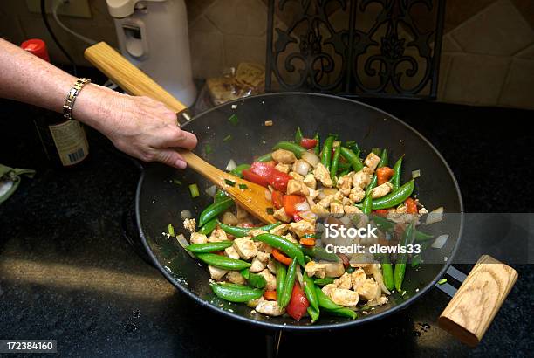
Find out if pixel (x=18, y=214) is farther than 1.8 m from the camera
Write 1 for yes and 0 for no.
0
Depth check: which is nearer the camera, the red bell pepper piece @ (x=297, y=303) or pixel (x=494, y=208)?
The red bell pepper piece @ (x=297, y=303)
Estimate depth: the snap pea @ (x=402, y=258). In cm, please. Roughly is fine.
73 cm
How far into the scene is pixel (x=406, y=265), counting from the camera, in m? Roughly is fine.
0.73 m
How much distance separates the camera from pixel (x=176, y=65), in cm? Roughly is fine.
91 cm
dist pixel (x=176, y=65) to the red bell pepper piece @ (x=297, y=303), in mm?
373 mm
